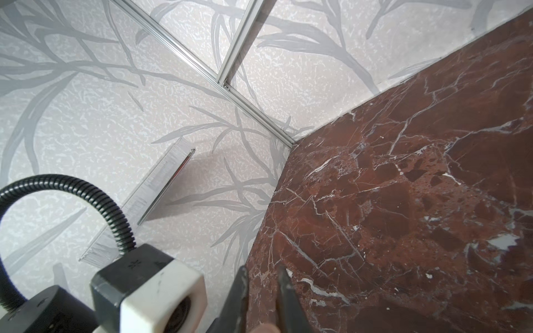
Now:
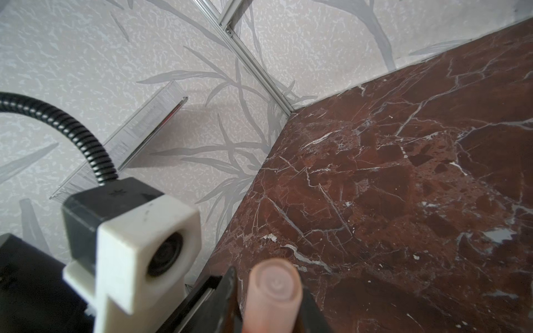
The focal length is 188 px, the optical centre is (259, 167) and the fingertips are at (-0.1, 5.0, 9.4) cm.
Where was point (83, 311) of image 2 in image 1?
out of view
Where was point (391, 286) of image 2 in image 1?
[410, 311]
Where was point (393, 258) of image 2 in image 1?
[407, 280]
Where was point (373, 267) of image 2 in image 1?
[389, 292]
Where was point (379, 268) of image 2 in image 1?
[395, 292]
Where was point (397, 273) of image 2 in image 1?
[413, 296]
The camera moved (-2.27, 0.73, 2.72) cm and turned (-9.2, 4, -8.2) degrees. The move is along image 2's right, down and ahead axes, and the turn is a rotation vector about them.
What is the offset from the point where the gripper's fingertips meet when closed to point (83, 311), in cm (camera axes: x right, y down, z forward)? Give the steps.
Match in image 1: out of view, so can't triangulate
Depth ≈ 12.1 cm
Right of the camera ≈ -11.4 cm
Down from the camera ≈ 8.7 cm
From the fingertips = (right, down, depth) - fingertips = (-11.4, 8.7, 12.1) - (-0.1, 5.0, 9.4) = (-11.3, 3.7, 2.7) cm
If I closed now, would that point be between the fingertips? no
